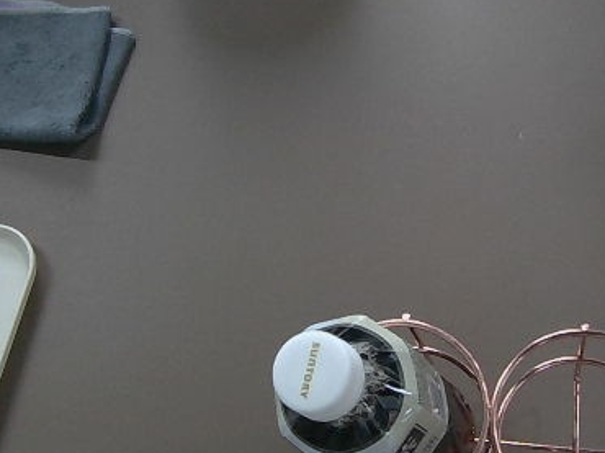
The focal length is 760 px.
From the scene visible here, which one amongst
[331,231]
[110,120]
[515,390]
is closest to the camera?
[515,390]

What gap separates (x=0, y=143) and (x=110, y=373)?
20.9 centimetres

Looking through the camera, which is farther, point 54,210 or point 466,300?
point 54,210

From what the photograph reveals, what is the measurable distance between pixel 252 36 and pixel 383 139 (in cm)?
14.2

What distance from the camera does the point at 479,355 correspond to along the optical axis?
49.9 centimetres

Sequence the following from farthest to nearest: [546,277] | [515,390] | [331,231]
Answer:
[331,231] → [546,277] → [515,390]

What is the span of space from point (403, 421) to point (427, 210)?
24.1cm

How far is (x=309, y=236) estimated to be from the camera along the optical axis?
54.9cm

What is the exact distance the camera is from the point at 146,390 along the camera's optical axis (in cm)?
52.0

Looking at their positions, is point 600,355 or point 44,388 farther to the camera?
point 44,388

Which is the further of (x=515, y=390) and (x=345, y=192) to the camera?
(x=345, y=192)

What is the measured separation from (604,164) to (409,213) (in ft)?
0.49

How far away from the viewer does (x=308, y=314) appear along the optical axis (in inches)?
20.71

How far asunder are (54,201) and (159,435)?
0.20m

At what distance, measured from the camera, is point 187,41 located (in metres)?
0.63

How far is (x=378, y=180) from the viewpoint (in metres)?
0.56

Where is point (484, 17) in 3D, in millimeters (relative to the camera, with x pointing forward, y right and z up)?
(606, 146, 168)

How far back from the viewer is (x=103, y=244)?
56.7cm

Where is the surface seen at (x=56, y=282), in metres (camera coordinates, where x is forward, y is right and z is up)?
(0.560, -0.174, -0.040)

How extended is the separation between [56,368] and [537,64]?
16.43 inches

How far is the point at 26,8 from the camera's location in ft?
2.12

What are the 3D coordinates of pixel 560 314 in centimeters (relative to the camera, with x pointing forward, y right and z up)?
(50.2, 17.5, -6.0)

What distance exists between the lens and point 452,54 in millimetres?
596
